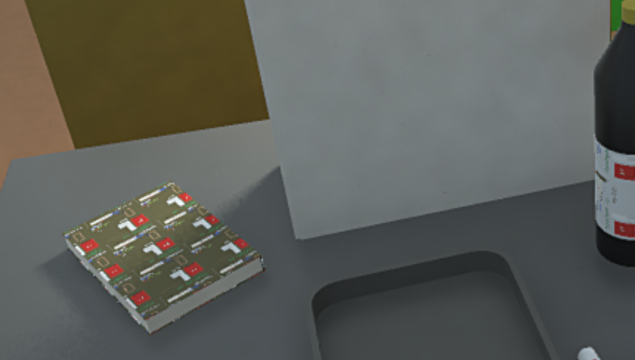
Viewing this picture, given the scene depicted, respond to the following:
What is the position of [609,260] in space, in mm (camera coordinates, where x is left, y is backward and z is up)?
(-334, -1201, -93)

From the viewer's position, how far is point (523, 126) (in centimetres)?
127.5

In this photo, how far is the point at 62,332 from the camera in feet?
4.134

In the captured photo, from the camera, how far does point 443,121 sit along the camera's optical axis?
125.8 centimetres

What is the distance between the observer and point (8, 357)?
124.0cm

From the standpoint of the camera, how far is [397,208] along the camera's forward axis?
4.333 ft

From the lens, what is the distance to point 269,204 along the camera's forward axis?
1.402 meters

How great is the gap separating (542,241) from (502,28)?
257mm

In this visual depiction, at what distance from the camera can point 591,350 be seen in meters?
1.070

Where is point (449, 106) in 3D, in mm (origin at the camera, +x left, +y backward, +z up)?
(-155, -1248, 86)

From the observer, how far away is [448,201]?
1.324m

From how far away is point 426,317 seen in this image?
3.846 ft

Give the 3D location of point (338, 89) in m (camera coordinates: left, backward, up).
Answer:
(-0.024, -1.218, 0.103)
